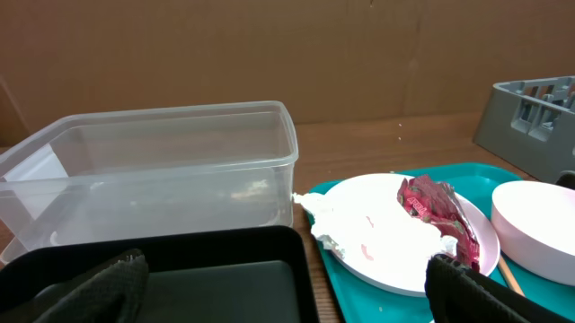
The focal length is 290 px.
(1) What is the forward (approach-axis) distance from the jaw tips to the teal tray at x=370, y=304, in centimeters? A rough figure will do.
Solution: 11
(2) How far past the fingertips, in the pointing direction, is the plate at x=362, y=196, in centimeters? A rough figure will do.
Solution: 25
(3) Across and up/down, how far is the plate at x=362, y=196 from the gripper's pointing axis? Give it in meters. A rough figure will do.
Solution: right by 0.10, then down by 0.14
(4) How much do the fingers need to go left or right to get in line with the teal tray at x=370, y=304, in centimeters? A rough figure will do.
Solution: right by 7
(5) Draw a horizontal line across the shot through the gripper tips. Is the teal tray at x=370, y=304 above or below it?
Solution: below
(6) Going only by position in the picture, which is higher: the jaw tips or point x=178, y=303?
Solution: the jaw tips
